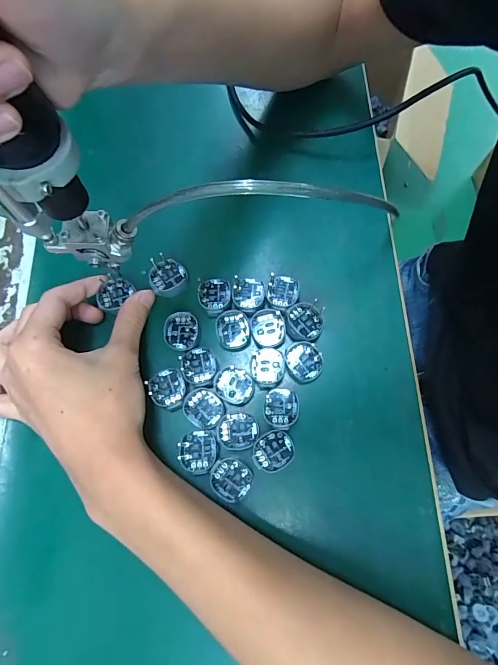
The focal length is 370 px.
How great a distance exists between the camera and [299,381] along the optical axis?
0.857 feet

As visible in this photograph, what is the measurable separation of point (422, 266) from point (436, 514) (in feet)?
1.031

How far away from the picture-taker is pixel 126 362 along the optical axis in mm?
241

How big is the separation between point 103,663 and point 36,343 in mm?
199

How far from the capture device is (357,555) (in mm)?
235

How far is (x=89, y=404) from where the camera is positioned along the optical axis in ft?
0.718

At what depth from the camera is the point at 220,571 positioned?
18.6 centimetres

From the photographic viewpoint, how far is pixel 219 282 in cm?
28.3

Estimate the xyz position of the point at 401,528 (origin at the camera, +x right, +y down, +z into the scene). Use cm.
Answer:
(10.1, 12.9, 23.7)

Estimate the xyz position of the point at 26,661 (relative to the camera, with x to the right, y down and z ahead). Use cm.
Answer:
(-13.2, 19.7, 22.9)

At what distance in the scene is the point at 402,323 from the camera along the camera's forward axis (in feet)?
0.890

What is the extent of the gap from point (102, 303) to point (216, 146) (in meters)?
0.185

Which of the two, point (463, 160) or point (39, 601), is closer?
point (39, 601)

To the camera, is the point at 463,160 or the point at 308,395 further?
the point at 463,160

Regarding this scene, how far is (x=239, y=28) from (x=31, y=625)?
0.368 meters

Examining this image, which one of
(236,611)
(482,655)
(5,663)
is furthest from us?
(482,655)

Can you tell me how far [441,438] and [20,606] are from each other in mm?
405

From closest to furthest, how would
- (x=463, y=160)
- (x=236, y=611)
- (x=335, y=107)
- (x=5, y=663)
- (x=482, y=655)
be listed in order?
1. (x=236, y=611)
2. (x=5, y=663)
3. (x=335, y=107)
4. (x=482, y=655)
5. (x=463, y=160)

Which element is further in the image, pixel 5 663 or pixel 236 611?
pixel 5 663

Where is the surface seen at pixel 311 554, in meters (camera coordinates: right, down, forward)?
(0.041, 0.144, 0.236)

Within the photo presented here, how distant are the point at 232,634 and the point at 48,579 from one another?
134 millimetres

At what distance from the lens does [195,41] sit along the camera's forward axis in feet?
0.570

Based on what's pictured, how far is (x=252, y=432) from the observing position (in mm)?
251
